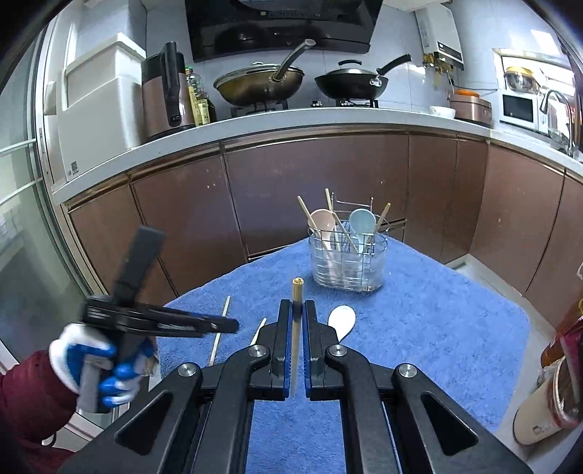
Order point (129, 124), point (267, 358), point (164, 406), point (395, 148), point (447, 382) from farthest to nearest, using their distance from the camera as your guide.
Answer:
point (395, 148), point (129, 124), point (447, 382), point (267, 358), point (164, 406)

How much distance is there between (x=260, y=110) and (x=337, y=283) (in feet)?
2.120

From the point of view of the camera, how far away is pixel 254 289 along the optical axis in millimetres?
459

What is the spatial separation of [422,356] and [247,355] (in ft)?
1.039

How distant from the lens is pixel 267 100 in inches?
25.91

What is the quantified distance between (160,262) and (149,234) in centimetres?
48.1

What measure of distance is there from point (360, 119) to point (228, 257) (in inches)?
21.10

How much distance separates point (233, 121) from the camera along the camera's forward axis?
447 millimetres

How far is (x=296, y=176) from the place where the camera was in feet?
1.860

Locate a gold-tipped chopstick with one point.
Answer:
(295, 327)

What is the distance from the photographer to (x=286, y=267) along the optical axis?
0.510 metres

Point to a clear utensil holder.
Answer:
[345, 256]

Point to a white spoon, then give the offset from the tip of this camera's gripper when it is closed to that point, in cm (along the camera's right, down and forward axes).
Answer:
(341,319), offset (7.3, 8.1, 22.2)

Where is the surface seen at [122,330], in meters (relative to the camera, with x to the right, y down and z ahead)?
(-0.140, 0.066, 0.132)

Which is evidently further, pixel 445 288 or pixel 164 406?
pixel 445 288

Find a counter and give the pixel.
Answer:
[291, 120]

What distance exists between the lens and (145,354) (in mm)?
167

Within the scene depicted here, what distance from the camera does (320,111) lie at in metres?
0.488

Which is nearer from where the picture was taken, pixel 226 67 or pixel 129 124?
pixel 129 124

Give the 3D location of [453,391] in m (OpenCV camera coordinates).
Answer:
(0.220, 0.201, 0.209)

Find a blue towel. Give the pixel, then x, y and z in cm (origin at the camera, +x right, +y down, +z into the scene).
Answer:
(436,327), at (23.9, 13.6, 31.3)

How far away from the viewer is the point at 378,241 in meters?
0.364
